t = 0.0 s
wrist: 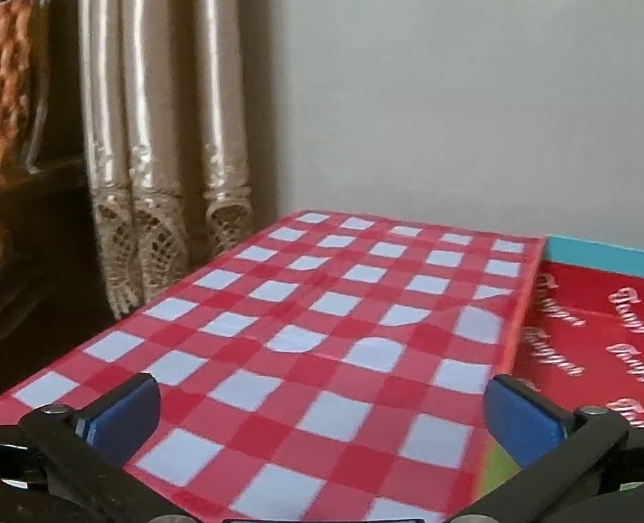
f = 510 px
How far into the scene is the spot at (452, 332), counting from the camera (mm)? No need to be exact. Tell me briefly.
Looks like 344 millimetres.
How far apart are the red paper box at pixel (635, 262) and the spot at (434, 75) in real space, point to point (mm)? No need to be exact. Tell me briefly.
Best guess: 334 millimetres.
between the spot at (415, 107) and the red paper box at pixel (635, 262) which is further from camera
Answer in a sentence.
My answer is the spot at (415, 107).
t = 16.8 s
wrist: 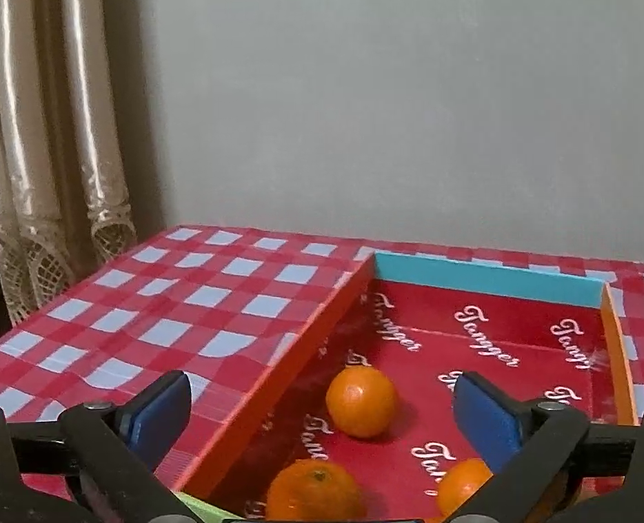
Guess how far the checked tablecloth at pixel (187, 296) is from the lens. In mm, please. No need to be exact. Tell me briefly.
About 436 millimetres.
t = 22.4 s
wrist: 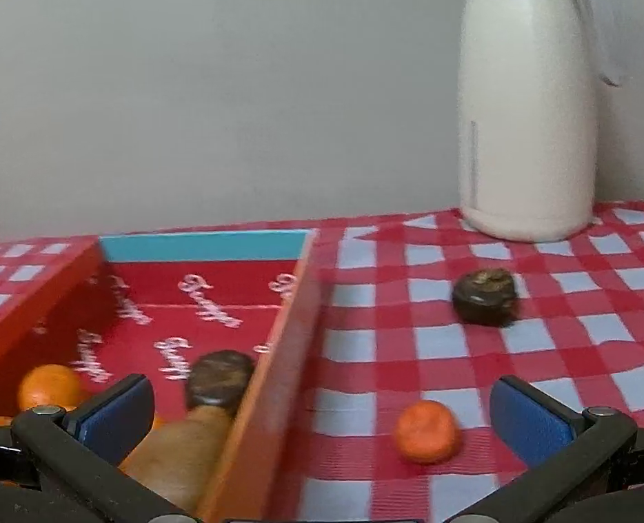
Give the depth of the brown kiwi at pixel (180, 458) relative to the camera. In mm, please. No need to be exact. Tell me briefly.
Roughly 171 millimetres.
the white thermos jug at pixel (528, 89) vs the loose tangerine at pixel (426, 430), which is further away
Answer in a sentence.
The white thermos jug is further.
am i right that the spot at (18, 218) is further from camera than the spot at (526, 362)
yes
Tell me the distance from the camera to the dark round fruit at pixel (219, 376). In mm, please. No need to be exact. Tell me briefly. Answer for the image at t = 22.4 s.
253 millimetres from the camera.
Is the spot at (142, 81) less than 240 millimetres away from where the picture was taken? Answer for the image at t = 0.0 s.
no
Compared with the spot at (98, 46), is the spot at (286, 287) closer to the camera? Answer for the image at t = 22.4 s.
yes
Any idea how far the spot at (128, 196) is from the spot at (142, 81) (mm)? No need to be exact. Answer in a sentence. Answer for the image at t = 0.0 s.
I'd say 144 millimetres.
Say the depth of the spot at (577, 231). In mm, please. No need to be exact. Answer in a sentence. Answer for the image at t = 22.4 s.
Its depth is about 421 millimetres.
